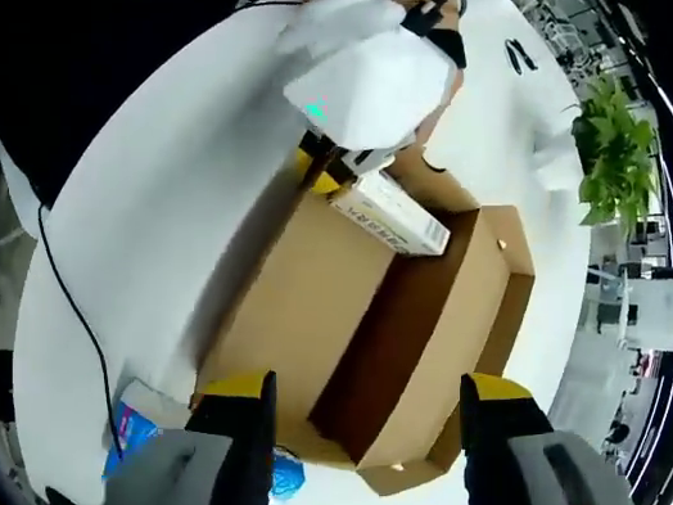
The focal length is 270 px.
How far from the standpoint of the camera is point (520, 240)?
0.268 metres

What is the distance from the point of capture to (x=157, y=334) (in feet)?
0.696

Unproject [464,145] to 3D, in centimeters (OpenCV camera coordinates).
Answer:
(20.6, -17.6, 38.3)

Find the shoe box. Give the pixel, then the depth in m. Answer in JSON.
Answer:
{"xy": [364, 314], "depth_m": 0.300}

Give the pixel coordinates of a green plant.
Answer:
[614, 147]

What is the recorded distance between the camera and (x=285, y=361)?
261 mm

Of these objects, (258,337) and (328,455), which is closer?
(328,455)

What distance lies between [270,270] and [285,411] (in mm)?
153

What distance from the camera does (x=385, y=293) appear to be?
0.302 metres

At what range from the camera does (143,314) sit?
20.8 cm

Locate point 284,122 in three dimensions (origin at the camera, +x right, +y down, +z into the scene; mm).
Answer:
(-59, -142, 270)

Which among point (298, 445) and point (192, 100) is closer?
point (298, 445)

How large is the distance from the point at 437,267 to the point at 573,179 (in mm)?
502

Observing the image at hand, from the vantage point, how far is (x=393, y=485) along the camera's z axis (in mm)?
183

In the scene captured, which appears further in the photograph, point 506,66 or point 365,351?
point 506,66

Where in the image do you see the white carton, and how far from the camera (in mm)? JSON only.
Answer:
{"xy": [389, 213], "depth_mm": 245}

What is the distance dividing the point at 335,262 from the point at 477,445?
0.779 feet

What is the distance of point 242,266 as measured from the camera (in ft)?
0.821

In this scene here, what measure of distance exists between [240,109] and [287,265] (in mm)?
176

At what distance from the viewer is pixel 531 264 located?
29.1cm
